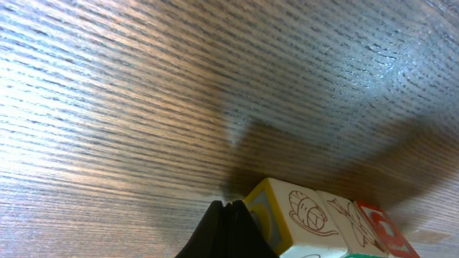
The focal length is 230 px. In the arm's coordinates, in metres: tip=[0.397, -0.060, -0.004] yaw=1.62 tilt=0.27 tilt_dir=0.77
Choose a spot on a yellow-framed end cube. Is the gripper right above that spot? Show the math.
Yellow-framed end cube: pixel (287, 214)
Going straight down, the gripper lands at: (224, 192)
Error right in the picture ≈ 0.021 m
Error up in the picture ≈ 0.006 m (measured in the arm's xy plane; from this camera angle, the point appears below the landing spot)
Picture right, in the arm's axes = (cos(yaw), sin(yaw)) = (cos(1.62), sin(1.62)) = (-0.049, 0.999)
Picture up, in the arm's axes = (-sin(yaw), cos(yaw)) = (-0.999, -0.049)
Move = error right × picture right + error up × picture up = 0.021 × (-0.049, 0.999) + 0.006 × (-0.999, -0.049) = (-0.007, 0.021) m
Goal = tip + move = (0.397, -0.060) + (-0.007, 0.021) = (0.390, -0.039) m
Distance to move = √((-0.007)² + 0.021²) = 0.022 m
Lined up (within 0.02 m)? 0.022 ≥ 0.02, so no
